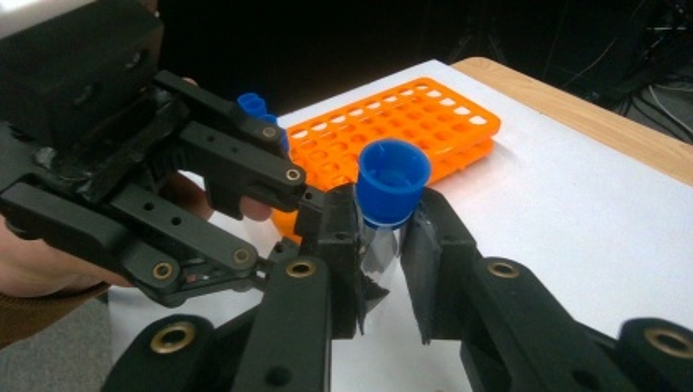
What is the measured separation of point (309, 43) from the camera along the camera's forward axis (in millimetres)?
1073

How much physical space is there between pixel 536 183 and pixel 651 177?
106 millimetres

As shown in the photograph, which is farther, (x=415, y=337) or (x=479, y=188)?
(x=479, y=188)

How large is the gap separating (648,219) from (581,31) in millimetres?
1241

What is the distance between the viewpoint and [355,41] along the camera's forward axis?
3.862 feet

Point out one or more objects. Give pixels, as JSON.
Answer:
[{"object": "cap", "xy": [393, 182]}]

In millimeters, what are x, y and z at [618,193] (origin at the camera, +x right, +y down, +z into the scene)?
(255, -2, 329)

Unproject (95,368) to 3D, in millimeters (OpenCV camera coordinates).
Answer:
(-710, 492, 1001)

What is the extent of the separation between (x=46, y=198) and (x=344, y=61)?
1177 millimetres

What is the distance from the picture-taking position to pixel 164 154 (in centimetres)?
13.5

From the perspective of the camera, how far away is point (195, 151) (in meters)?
0.137

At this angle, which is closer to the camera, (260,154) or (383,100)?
(260,154)

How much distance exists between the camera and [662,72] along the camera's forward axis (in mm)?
1508

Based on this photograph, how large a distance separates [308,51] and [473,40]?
0.747m

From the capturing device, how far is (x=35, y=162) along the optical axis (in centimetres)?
10.8

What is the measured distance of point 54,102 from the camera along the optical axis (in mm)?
95

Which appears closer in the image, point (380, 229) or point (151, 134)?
point (380, 229)

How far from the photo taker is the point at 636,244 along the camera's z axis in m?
0.289
